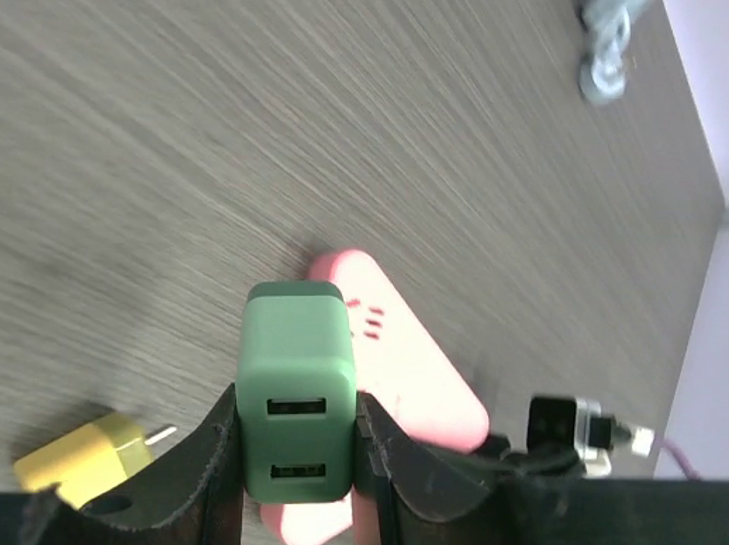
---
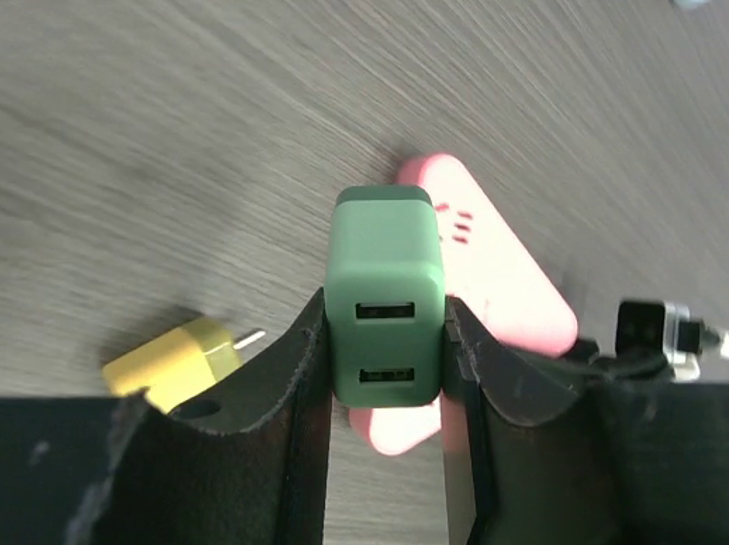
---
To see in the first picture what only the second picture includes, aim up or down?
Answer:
Down.
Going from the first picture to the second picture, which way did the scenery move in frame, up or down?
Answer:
Up.
